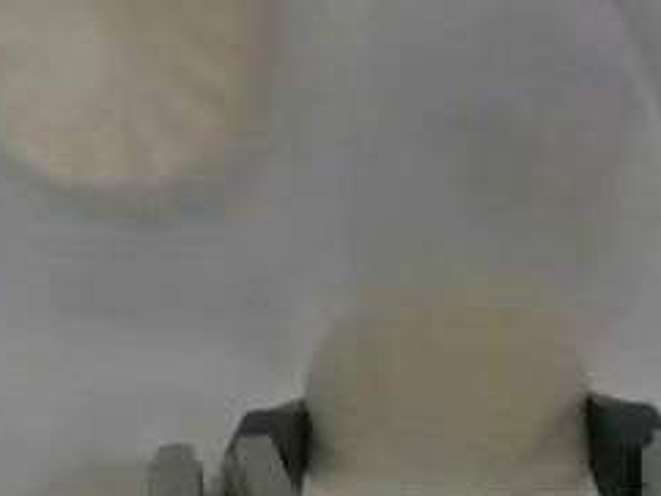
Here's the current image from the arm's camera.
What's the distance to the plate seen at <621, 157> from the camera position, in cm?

24.4 cm.

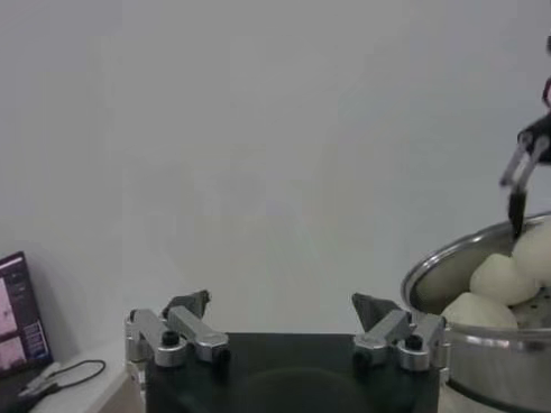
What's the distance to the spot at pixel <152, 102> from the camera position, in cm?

70.9 cm.

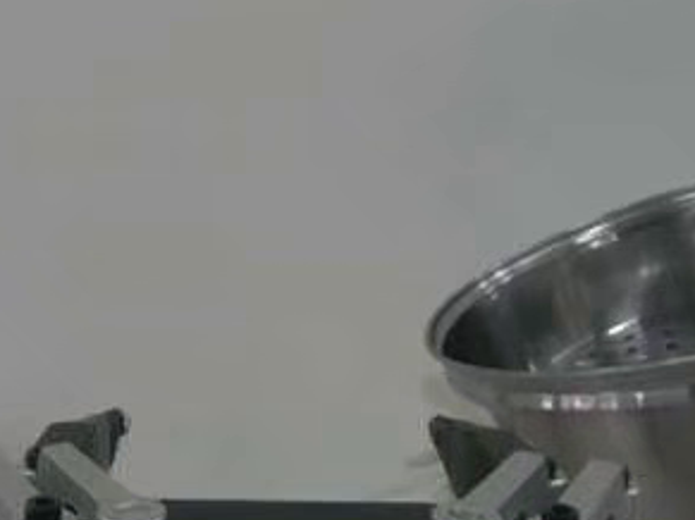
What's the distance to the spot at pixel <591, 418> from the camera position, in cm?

31.7 cm.

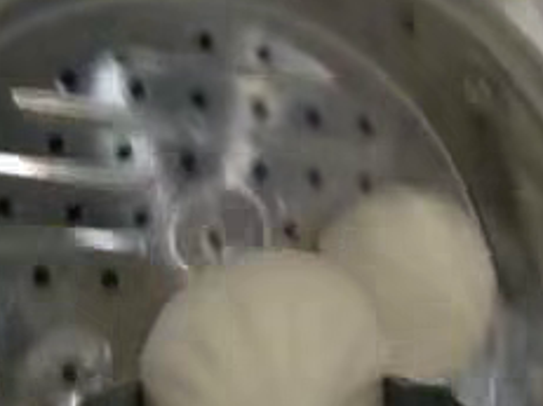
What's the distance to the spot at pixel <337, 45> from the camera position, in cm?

30.6 cm.

